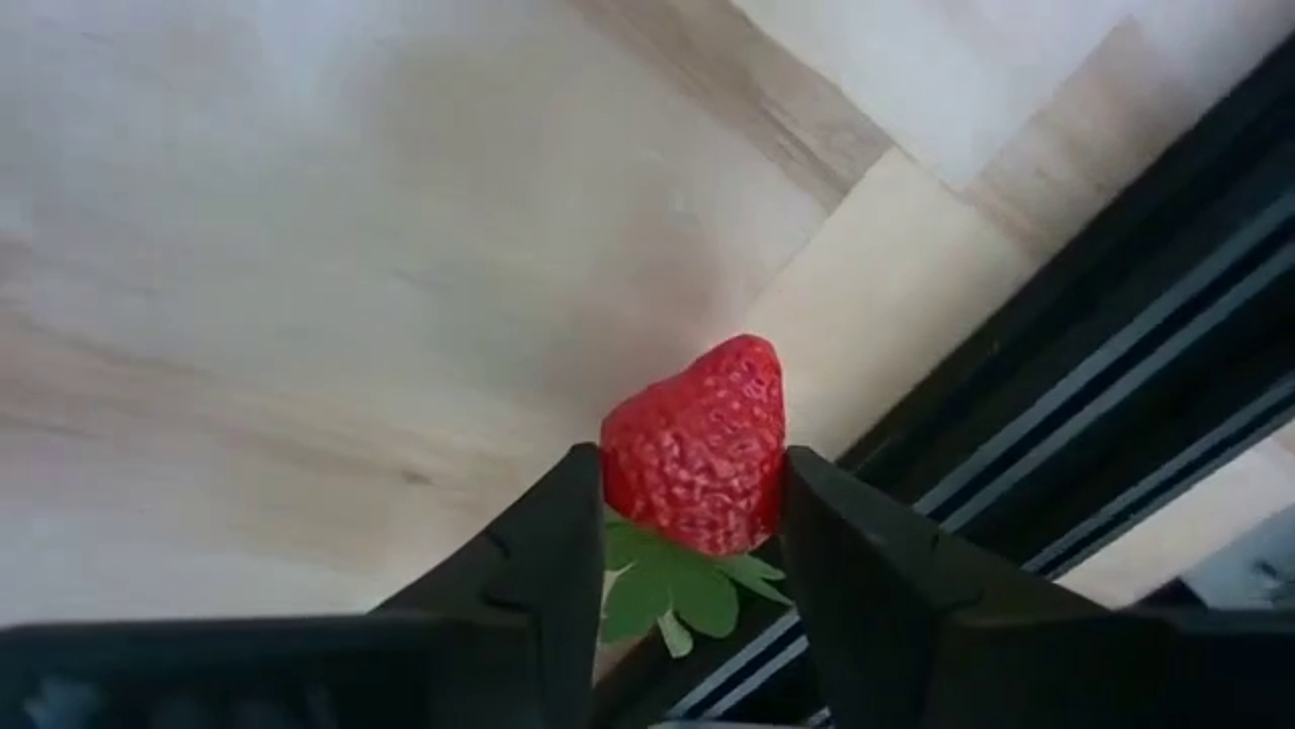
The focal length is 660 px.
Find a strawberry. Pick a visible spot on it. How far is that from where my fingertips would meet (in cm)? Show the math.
Where the fingertips would meet: pixel (708, 476), depth ≈ 10.9 cm
Strawberry: pixel (695, 434), depth ≈ 9.6 cm
Forward = object depth - fingertip depth = 9.6 - 10.9 = -1.3 cm
Right of the fingertips ≈ -0.3 cm
Down from the fingertips ≈ -0.8 cm
Total distance = √(forward² + right² + down²) = √((-1.3)² + (-0.3)² + (-0.8)²) = 1.6 cm
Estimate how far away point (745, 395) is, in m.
0.098
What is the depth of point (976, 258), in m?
0.123
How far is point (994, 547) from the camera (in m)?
0.170
